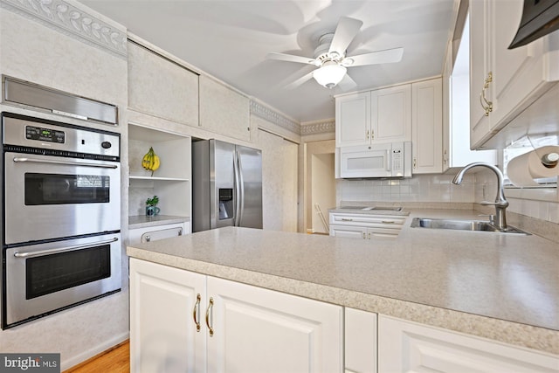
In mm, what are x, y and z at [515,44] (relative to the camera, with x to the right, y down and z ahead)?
(539, -323, 570)

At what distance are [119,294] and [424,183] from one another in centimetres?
357

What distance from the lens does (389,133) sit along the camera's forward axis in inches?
123

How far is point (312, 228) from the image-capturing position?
200 inches

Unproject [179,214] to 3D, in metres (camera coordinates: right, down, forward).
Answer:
(-1.05, 0.29, 2.63)

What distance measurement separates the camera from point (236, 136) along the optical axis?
3.17 meters

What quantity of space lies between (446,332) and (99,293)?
2.11m

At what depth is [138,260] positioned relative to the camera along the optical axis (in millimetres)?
1043

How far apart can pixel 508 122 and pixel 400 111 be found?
248cm

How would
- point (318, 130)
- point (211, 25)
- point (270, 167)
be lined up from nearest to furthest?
point (211, 25) → point (270, 167) → point (318, 130)

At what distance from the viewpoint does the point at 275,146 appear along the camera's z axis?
421cm

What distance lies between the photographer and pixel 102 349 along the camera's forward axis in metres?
1.79

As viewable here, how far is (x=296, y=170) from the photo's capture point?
4941mm

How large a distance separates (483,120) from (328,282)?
992 millimetres

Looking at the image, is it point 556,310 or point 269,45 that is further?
point 269,45

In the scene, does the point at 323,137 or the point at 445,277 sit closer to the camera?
the point at 445,277

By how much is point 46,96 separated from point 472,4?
2.38 meters

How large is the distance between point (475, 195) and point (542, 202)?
201 cm

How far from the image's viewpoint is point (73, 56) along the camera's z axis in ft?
5.51

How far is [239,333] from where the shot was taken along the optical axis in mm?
770

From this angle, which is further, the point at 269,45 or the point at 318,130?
the point at 318,130

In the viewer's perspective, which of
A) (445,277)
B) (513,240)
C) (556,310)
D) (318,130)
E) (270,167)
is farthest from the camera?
(318,130)

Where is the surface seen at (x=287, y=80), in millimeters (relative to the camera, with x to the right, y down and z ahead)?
(99, -1257, 2973)
